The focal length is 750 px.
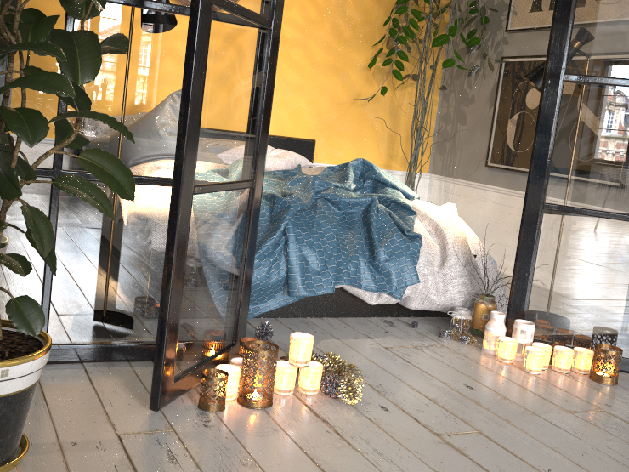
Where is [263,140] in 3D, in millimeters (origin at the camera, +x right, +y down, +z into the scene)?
(-180, -338, 2652)

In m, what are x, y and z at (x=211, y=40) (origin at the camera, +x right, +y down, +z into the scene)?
(-0.30, -0.57, 2.15)

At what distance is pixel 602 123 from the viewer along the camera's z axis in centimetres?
319

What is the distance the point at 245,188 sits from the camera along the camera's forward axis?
257cm

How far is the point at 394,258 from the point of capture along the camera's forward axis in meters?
3.48

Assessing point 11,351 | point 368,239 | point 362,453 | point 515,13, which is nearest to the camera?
point 11,351

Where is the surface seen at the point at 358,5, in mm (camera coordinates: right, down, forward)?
(334, -1760, 5694)

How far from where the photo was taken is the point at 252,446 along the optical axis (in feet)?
6.84

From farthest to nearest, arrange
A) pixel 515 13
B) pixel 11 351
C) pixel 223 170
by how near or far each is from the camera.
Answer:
pixel 515 13 → pixel 223 170 → pixel 11 351

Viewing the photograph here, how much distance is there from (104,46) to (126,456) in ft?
3.74

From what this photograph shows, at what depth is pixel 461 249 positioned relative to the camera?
3.72 m

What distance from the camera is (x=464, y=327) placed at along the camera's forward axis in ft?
11.5

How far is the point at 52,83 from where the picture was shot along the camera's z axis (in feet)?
4.82

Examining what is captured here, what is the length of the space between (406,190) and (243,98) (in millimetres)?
1690

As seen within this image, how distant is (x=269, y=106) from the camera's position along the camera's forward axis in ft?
8.68

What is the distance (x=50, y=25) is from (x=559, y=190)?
7.46 ft

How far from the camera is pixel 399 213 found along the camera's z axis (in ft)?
12.4

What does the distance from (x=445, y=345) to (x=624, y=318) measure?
0.75 metres

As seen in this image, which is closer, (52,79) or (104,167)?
(52,79)

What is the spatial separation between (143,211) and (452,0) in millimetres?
3391

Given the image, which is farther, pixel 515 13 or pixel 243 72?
pixel 515 13

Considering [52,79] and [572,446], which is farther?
[572,446]

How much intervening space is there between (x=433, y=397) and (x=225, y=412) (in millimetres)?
778
